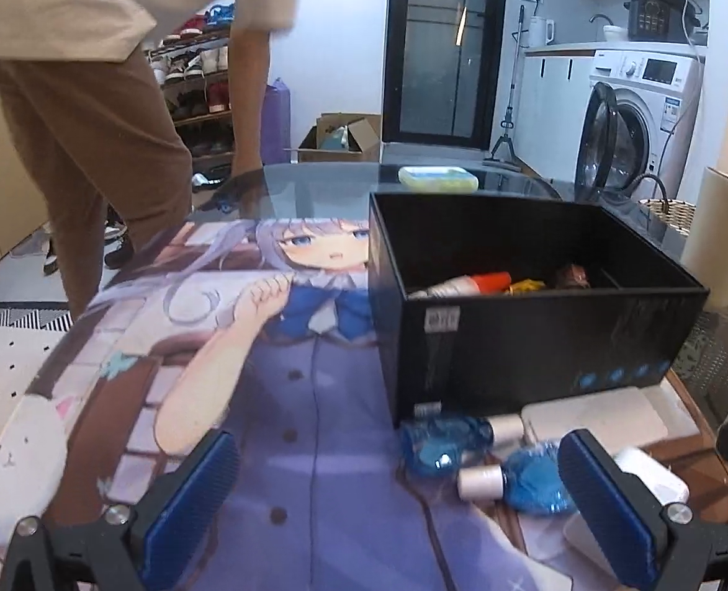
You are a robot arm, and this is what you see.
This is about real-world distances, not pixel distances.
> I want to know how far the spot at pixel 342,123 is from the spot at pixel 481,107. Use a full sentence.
Measured point to point, the spot at pixel 342,123 and the spot at pixel 481,107 are 48.9 in apart.
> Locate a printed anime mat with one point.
278,405
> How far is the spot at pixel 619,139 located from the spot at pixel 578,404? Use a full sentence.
The distance separating the spot at pixel 619,139 and the spot at pixel 578,404 is roughly 47.3 in.
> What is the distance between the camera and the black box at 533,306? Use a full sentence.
The black box at 533,306 has a depth from the camera of 5.5 in.
